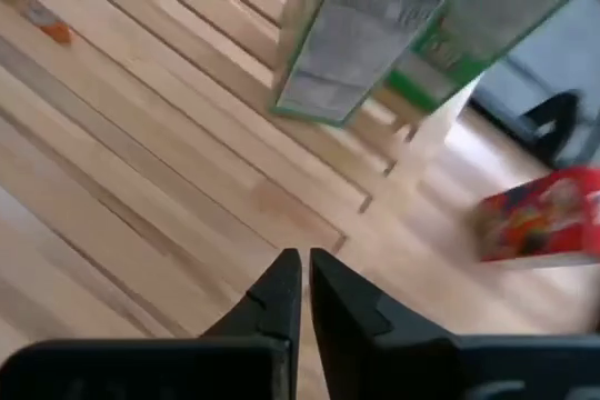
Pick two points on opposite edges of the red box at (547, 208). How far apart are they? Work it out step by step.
True span ≈ 7.4 cm
Edge pixels: (547, 257), (548, 175)
Span in the image = sqrt((548 - 547)^2 + (257 - 175)^2) = 82 px
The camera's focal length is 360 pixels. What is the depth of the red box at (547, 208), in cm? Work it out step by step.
Depth = focal length * true span / span in the image = 360 * 7.4 / 82 = 32.5 cm
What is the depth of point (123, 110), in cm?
18.1
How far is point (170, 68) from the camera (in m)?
0.19
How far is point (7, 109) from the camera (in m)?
0.17
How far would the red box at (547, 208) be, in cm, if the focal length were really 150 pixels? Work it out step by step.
Depth = focal length * true span / span in the image = 150 * 7.4 / 82 = 13.5 cm
